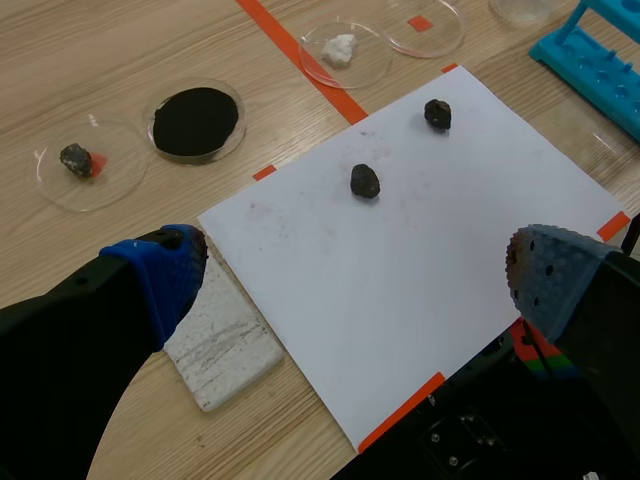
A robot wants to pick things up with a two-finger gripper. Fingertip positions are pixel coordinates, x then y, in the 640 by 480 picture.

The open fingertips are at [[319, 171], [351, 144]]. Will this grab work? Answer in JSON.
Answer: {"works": false, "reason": "misses"}

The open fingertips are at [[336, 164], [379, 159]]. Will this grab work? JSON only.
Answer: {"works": false, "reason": "slips"}

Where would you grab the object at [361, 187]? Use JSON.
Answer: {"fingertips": [[337, 185], [389, 184]]}

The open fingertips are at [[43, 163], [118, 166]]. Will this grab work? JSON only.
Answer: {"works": true}

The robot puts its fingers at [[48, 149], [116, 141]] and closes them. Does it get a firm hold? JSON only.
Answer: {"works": false, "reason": "slips"}

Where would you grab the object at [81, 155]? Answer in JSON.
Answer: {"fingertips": [[59, 179], [103, 150]]}

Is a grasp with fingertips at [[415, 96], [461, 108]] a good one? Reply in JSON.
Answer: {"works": false, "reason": "misses"}

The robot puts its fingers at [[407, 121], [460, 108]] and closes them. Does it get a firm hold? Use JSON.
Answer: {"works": true}

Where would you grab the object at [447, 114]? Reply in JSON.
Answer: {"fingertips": [[412, 112], [459, 123]]}

